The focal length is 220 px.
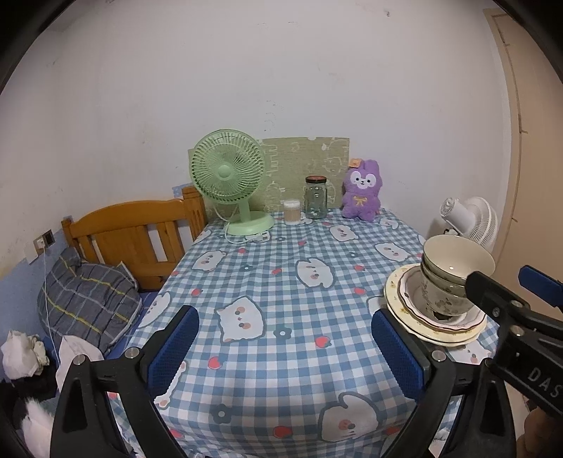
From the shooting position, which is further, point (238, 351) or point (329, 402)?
point (238, 351)

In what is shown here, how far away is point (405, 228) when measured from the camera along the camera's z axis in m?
0.626

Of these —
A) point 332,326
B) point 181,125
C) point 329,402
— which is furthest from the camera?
point 181,125

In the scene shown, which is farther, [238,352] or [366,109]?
[366,109]

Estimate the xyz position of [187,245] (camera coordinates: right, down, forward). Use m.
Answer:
(-0.418, -0.003, 0.871)

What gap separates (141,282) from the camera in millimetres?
933

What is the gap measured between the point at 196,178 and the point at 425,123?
899 millimetres

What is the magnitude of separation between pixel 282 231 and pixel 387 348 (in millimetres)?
590

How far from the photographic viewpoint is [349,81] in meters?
0.594

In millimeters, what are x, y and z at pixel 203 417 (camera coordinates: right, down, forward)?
(-100, 214, 194)

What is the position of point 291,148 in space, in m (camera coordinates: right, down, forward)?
(0.027, -0.350, 0.717)

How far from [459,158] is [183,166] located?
1.213 m

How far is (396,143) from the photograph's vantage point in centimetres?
70.0

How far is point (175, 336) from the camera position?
3.18 inches

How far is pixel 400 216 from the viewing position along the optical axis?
2.763 feet

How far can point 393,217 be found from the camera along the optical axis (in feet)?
2.355

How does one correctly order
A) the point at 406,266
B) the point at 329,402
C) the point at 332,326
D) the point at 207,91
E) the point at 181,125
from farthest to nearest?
the point at 181,125, the point at 207,91, the point at 406,266, the point at 332,326, the point at 329,402

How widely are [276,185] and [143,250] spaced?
2.219ft

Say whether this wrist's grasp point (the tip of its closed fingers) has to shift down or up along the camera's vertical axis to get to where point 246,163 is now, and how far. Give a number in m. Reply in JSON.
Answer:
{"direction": "up", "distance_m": 0.248}

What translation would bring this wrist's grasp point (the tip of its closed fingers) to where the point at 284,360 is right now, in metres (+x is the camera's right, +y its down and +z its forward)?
(0.001, 0.128, 0.148)

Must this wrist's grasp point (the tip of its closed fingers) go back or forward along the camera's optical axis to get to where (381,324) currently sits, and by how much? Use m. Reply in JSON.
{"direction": "back", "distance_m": 0.034}

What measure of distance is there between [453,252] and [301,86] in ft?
2.278

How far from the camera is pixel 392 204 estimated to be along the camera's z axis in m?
0.819

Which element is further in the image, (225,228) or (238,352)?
(225,228)

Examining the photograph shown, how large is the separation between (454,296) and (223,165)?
56.0 cm

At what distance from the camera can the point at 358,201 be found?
27.33 inches

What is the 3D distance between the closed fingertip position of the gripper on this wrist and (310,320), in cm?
23.9
